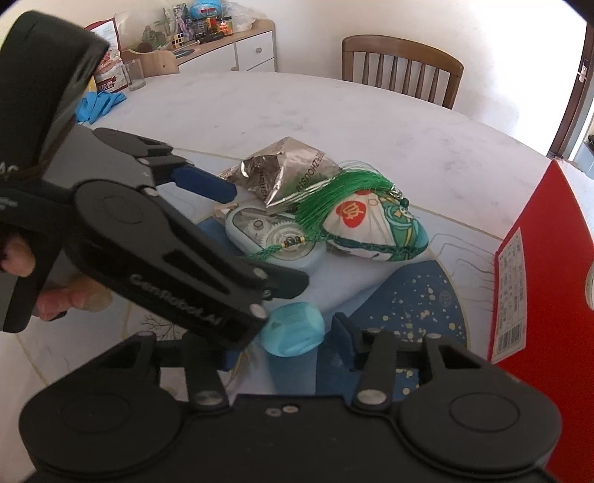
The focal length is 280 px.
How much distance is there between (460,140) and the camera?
31.3 centimetres

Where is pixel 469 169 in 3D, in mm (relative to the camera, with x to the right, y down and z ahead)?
(216, -102, 273)

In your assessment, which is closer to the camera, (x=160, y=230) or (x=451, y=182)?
(x=160, y=230)

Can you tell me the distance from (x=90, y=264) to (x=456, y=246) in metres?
0.249

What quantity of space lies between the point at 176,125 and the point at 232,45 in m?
0.638

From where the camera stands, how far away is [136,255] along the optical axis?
80mm

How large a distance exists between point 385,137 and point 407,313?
0.764ft

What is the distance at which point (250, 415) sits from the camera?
0.169 feet

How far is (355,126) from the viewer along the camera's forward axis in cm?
32.5

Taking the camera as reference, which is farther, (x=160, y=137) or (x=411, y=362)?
(x=160, y=137)

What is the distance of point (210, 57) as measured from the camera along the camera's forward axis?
67.0 centimetres

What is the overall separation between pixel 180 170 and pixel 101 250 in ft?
0.361

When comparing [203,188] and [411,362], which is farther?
[203,188]

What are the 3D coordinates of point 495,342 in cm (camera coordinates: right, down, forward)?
(14.2, 6.1, 14.7)

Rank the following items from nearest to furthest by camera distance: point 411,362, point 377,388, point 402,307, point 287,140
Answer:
point 377,388 → point 411,362 → point 402,307 → point 287,140

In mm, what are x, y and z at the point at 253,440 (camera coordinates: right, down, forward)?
(-7, 36, 44)

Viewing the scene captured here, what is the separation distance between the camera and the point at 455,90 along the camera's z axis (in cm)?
73.8

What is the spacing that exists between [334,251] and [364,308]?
50mm

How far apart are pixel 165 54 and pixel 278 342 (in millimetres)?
783

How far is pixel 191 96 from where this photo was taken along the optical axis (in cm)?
43.2

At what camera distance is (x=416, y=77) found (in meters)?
0.812

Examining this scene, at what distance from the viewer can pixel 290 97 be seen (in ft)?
1.276

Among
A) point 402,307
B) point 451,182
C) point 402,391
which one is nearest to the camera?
point 402,391
